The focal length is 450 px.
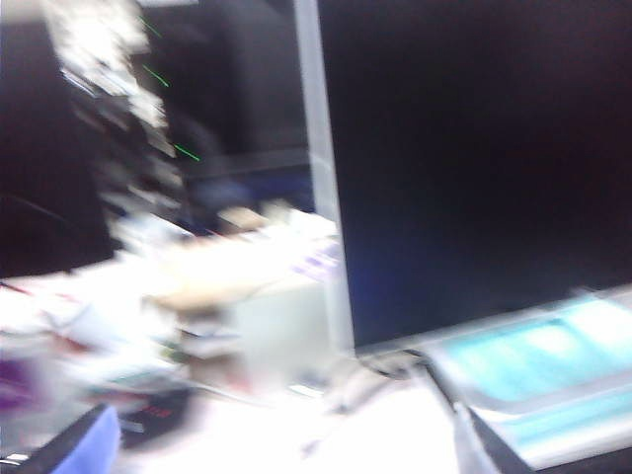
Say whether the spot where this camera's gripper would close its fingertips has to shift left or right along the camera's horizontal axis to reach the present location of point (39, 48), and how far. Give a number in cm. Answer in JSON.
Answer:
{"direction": "left", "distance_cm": 30.0}

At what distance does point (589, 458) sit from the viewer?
17.39 inches

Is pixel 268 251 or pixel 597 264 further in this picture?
pixel 268 251

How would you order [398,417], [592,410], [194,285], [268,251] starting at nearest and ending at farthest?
[592,410]
[398,417]
[194,285]
[268,251]

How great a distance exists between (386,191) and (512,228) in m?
0.13

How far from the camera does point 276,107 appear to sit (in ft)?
2.13

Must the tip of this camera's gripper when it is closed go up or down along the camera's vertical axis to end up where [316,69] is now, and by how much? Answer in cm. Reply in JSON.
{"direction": "up", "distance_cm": 16.1}

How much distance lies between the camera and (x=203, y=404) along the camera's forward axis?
627 millimetres

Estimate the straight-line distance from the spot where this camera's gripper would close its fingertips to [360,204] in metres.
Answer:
0.28

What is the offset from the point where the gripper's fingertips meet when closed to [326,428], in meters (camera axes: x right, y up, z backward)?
(0.012, -0.203, -0.476)

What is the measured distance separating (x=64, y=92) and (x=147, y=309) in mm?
367

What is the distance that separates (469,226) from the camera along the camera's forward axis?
40.1cm

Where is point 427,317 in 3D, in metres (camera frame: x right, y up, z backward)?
(0.098, -0.075, -0.426)

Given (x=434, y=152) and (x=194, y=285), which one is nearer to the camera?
(x=434, y=152)

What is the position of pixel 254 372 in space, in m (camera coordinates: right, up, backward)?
(-0.095, -0.183, -0.612)

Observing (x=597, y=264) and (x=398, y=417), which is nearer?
(x=597, y=264)

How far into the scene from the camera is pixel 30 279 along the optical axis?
59.4 cm

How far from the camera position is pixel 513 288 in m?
0.44

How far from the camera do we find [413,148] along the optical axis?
0.36 m

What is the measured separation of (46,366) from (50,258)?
0.470ft

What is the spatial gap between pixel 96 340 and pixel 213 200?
0.26 m

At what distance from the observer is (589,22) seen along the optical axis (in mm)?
367

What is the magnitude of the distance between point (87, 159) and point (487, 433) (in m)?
0.58

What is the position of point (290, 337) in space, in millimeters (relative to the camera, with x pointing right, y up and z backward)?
(-45, -134, -605)

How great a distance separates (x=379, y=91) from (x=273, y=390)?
1.477 feet

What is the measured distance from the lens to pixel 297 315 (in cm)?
59.5

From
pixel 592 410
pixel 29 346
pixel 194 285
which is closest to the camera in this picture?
pixel 592 410
